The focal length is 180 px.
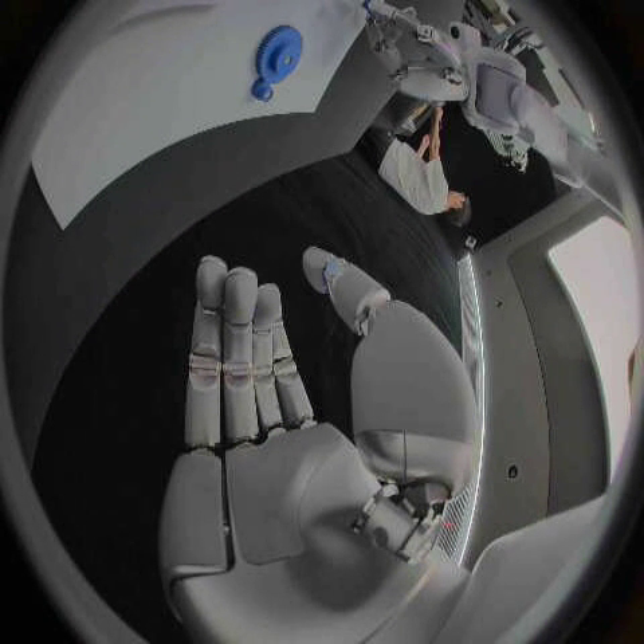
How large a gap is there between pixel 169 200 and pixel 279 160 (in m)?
0.255

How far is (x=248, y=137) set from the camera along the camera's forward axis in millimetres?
214

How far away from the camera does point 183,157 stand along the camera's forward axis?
5.79 inches

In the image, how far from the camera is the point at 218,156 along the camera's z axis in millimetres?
195

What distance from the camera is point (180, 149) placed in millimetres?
135

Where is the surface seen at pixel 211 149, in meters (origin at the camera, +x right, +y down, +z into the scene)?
(-0.140, -0.182, 0.176)

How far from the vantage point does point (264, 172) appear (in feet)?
1.102

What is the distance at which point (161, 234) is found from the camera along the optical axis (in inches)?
7.99

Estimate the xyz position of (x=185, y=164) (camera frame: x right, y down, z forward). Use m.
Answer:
(-0.163, -0.156, 0.158)

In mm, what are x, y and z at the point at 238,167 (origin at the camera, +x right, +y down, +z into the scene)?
(-135, -211, 252)

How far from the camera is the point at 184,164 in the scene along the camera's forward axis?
0.513ft

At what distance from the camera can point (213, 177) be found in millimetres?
223

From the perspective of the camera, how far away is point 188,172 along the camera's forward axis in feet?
0.562
